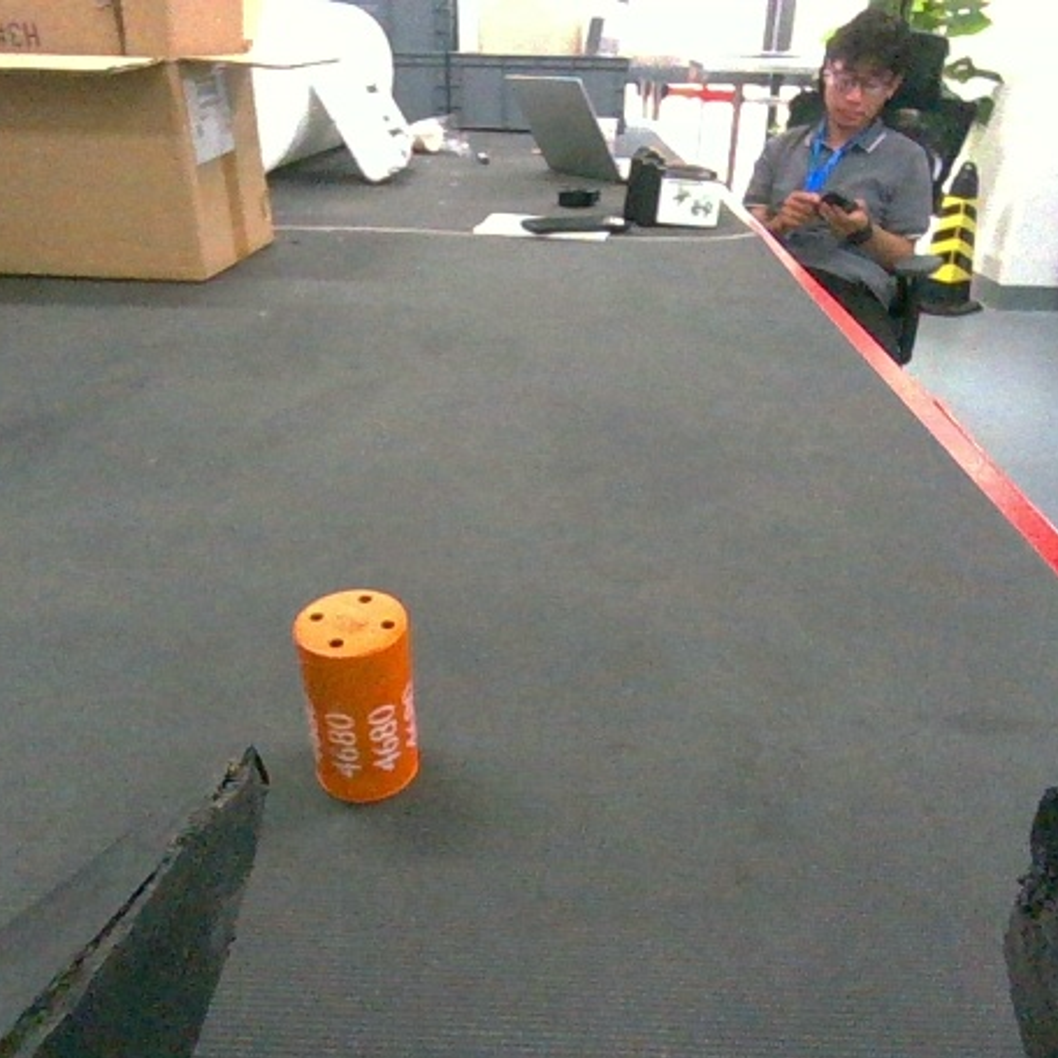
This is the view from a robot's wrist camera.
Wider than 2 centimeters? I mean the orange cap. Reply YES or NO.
YES
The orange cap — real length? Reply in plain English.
It measures roughly 9.2 centimeters.
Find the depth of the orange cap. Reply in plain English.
Roughly 36.7 centimeters from the viewpoint.
